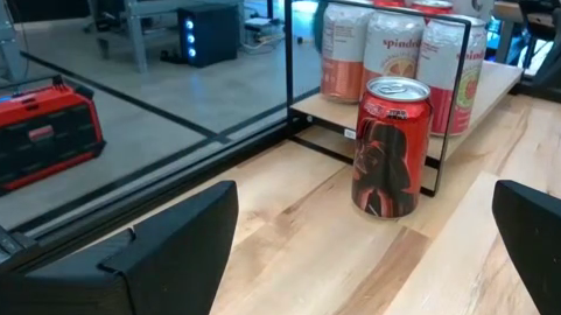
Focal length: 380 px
measured depth of the red can - 31 cm
the red can left/right of gripper - Right
